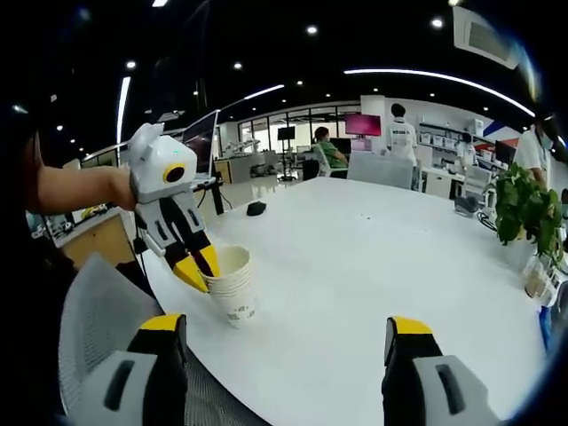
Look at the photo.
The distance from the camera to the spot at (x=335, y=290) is 0.313 m.
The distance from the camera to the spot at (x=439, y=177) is 1.833 m.
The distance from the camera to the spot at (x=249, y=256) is 0.234 m.
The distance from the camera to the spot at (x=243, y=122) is 5.163 m.
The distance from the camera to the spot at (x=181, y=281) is 0.353 m.
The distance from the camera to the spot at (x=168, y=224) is 0.194 m.
